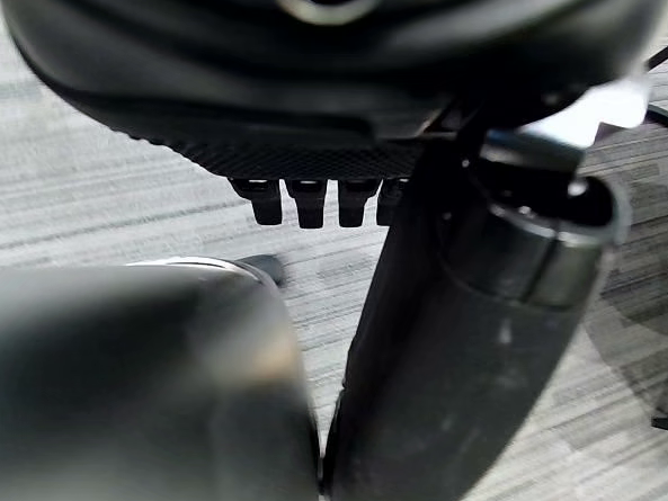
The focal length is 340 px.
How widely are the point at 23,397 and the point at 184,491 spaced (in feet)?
0.112

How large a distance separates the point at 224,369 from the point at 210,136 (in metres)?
0.057

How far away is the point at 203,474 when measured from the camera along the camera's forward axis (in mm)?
72

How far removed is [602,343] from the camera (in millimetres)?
693

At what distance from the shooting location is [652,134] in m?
0.792

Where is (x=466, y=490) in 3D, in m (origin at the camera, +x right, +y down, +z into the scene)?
(0.029, 0.052, 0.072)

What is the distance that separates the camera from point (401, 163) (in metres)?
0.075

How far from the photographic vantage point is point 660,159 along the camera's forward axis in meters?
0.783

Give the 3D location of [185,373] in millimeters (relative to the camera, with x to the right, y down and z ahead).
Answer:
(-36, 30, 82)

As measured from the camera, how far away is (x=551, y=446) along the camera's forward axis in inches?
25.42

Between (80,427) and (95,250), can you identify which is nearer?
(80,427)

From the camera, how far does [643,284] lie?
72.4cm

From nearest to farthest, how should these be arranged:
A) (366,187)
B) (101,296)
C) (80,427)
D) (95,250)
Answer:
(80,427) → (101,296) → (366,187) → (95,250)

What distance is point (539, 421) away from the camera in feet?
2.135

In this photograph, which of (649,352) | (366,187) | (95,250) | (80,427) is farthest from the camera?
(649,352)

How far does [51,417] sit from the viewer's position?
6.1 cm

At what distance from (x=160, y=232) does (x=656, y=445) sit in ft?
3.501

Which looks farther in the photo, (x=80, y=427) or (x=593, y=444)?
(x=593, y=444)

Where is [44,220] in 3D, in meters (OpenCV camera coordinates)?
(-0.478, -0.049, 0.579)

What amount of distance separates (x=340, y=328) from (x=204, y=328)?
540mm

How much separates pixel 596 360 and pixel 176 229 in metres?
0.861

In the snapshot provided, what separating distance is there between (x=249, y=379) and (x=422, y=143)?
0.071 m
